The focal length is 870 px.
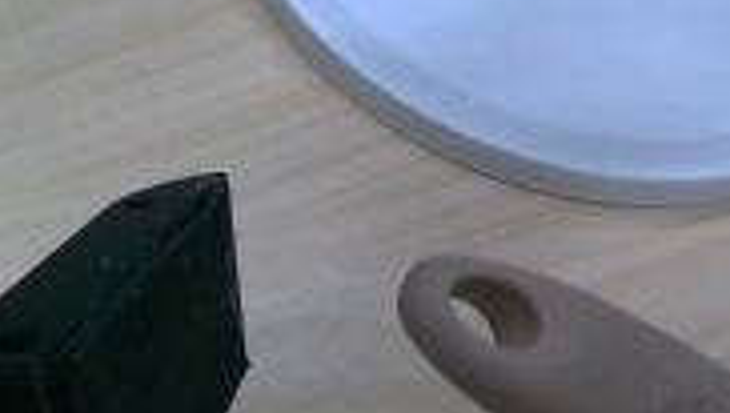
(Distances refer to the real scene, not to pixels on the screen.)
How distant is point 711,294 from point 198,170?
12.4cm

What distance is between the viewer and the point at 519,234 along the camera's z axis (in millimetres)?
204

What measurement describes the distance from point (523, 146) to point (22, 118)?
0.370ft

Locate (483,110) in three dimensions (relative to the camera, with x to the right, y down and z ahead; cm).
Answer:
(2.9, -2.3, 20.8)

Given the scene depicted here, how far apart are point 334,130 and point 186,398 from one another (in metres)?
0.13

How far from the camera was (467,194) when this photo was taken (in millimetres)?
209

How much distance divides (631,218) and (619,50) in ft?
0.15

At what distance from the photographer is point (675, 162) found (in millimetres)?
204

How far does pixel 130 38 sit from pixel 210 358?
0.471 ft

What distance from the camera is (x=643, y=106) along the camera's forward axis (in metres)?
0.21

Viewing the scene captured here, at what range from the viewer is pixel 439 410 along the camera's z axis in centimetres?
18.3

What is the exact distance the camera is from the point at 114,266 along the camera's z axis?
0.08 m

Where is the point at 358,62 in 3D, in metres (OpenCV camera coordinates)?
(0.000, -0.034, 0.212)

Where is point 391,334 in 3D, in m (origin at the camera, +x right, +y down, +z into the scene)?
(0.006, 0.028, 0.190)

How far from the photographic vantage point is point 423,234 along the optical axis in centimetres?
20.3

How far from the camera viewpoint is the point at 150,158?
0.21 metres

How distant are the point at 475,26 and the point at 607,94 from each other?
0.124 feet

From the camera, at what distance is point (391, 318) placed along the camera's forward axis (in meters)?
0.19
